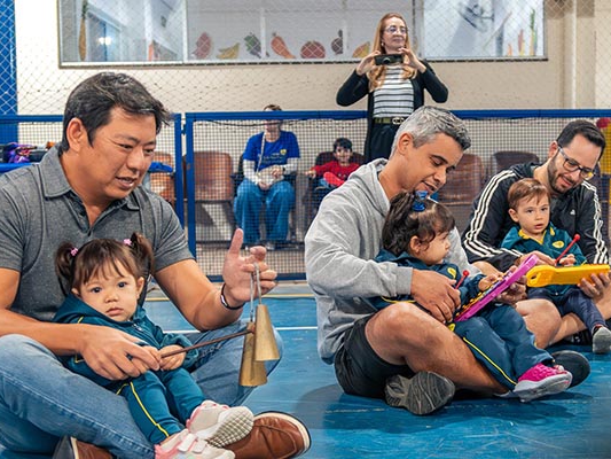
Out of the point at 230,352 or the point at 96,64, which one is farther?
the point at 96,64

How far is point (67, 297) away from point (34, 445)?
1.49ft

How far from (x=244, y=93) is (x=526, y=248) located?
22.9 ft

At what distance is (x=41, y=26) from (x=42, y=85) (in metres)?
0.71

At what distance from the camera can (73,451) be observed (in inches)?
96.4

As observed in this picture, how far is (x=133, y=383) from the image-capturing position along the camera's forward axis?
8.28ft

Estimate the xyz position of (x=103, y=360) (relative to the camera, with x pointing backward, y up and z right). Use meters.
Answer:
(-2.38, -0.34, -0.52)

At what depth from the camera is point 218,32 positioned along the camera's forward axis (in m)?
11.0

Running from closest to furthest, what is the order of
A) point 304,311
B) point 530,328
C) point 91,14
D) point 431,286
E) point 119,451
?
point 119,451 < point 431,286 < point 530,328 < point 304,311 < point 91,14

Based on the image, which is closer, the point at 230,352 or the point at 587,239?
the point at 230,352

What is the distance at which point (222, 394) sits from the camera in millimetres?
2822

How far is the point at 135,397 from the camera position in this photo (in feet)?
8.19

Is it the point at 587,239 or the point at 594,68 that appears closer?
the point at 587,239

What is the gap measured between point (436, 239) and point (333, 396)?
2.48 ft

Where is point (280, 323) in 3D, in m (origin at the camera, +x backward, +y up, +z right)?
(-5.41, -0.55, -0.15)

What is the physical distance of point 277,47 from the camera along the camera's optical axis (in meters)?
11.0

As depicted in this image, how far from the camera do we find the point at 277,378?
13.1 ft

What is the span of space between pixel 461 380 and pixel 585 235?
1652mm

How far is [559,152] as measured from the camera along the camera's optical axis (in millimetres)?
4519

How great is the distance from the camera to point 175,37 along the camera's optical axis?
11.0 metres

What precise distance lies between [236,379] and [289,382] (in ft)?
3.59

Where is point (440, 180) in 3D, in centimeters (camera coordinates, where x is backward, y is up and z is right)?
(-351, 19, 52)

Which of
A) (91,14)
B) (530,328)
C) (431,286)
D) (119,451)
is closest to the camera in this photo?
(119,451)
